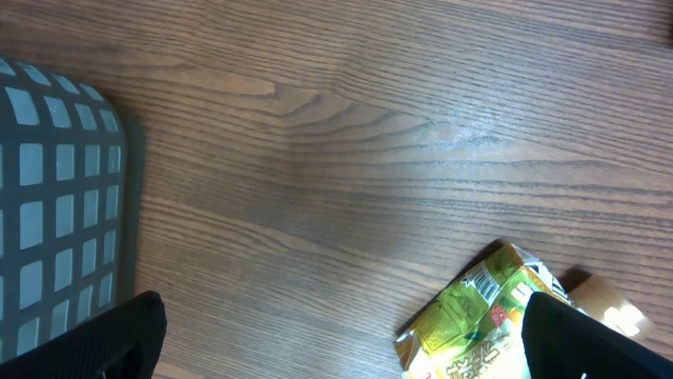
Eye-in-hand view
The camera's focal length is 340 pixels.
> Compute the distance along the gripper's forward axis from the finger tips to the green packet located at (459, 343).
109 mm
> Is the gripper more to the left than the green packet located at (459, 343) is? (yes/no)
yes
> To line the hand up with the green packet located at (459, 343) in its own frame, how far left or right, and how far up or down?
92 mm right and 145 mm down
